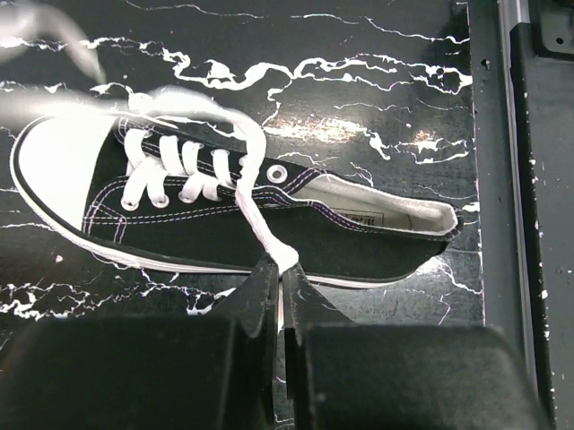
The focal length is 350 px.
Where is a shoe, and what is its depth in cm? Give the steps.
Pixel: (84, 170)
Opposite edges: (12, 154), (413, 271)
Size in the image = sqrt((413 - 12)**2 + (271 - 154)**2) = 418 px
Actual size ~ 24.0 cm
Depth = focal length * actual size / size in the image = 350 * 24.0 / 418 = 20.1 cm
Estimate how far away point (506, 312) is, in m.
0.247
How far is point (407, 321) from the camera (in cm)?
23.6
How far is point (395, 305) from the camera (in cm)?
23.8
